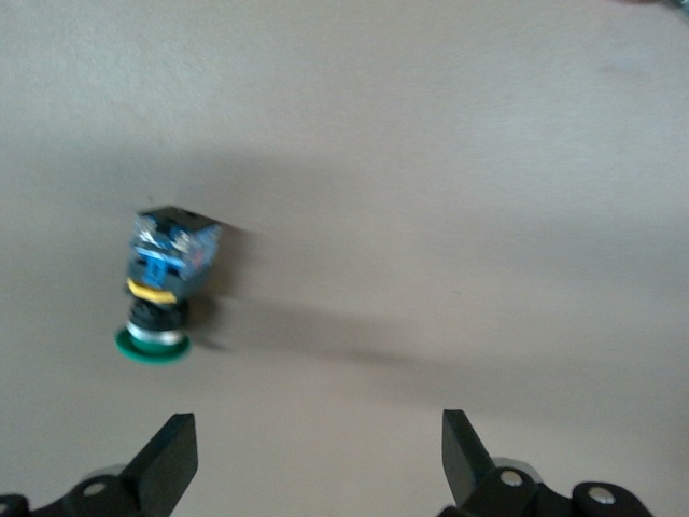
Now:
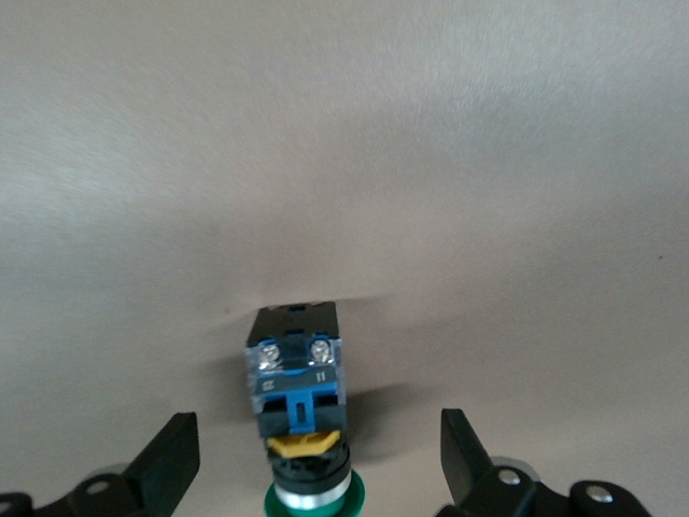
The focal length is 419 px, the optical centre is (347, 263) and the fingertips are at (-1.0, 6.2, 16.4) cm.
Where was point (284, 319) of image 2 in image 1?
[175, 214]
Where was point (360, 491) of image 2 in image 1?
[185, 351]
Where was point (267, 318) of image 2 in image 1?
[167, 210]
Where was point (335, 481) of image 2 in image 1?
[163, 329]
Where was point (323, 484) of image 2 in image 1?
[155, 328]
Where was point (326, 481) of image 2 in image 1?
[158, 327]
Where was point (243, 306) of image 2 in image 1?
[161, 199]
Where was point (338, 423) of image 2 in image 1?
[175, 289]
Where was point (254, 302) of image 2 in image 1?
[169, 200]
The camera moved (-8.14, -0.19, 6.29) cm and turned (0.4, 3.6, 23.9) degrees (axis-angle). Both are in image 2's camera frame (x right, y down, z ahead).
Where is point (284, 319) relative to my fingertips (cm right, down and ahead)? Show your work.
In image 1: (175, 214)
Lens distortion: small
Without the rotation = (175, 214) rotated by (-0.4, -3.6, -23.9) degrees = (139, 297)
Parallax in x = 139 − 284 = -145 px
Pixels from centre = 139 − 347 = -208 px
Depth = (focal length × move right − pixels from centre × move ahead) / parallax = (419 × (-8.14) − (-208) × 6.29) / (-145) = (-3410.66 − (-1308.32)) / (-145) = -2102.34 / (-145) = 14.5 cm
Right of the camera = (x − centre x) × depth / focal length = (284 − 347) × 14.5 / 419 = -2.2 cm
Down from the camera = (y − centre y) × depth / focal length = (319 − 263) × 14.5 / 419 = 1.9 cm
Offset = (right, down, depth) − fingertips = (-2.2, 1.9, 14.5) − (-1.0, 6.2, 16.4) = (-1.2, -4.3, -1.9) cm
Between the fingers? no
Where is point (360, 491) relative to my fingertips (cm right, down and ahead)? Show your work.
In image 1: (185, 351)
Lens distortion: small
Without the rotation = (185, 351) rotated by (-0.4, -3.6, -23.9) degrees = (206, 421)
Parallax in x = 206 − 360 = -154 px
Pixels from centre = 206 − 347 = -141 px
Depth = (focal length × move right − pixels from centre × move ahead) / parallax = (419 × (-8.14) − (-141) × 6.29) / (-154) = (-3410.66 − (-886.89)) / (-154) = -2523.77 / (-154) = 16.4 cm
Right of the camera = (x − centre x) × depth / focal length = (360 − 347) × 16.4 / 419 = 0.5 cm
Down from the camera = (y − centre y) × depth / focal length = (491 − 263) × 16.4 / 419 = 8.9 cm
Offset = (right, down, depth) − fingertips = (0.5, 8.9, 16.4) − (-1.0, 6.2, 16.4) = (1.5, 2.7, 0.0) cm
Between the fingers? no
